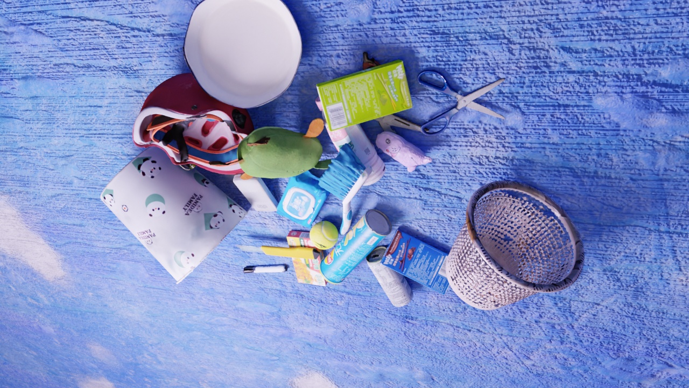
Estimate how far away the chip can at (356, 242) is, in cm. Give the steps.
Edges: (324, 276), (385, 215)
Actual span across the line of sight ≈ 19.7 cm
Span in the image = sqrt((385 - 324)^2 + (276 - 215)^2) = 86 px
Focal length ≈ 490 px
Distance = focal length * actual span / span in the image = 490 * 19.7 / 86 = 112.2 cm
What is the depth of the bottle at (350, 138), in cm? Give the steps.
Edges: (318, 97), (375, 183)
Actual span across the line of sight ≈ 19.7 cm
Span in the image = sqrt((375 - 318)^2 + (183 - 97)^2) = 103 px
Distance = focal length * actual span / span in the image = 490 * 19.7 / 103 = 93.7 cm
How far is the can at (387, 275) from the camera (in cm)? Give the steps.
Edges: (373, 250), (406, 304)
Actual span across the line of sight ≈ 14.9 cm
Span in the image = sqrt((406 - 373)^2 + (304 - 250)^2) = 63 px
Distance = focal length * actual span / span in the image = 490 * 14.9 / 63 = 115.9 cm
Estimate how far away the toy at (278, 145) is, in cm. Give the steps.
Edges: (210, 163), (321, 145)
Actual span across the line of sight ≈ 21.5 cm
Span in the image = sqrt((321 - 210)^2 + (163 - 145)^2) = 112 px
Distance = focal length * actual span / span in the image = 490 * 21.5 / 112 = 94.1 cm
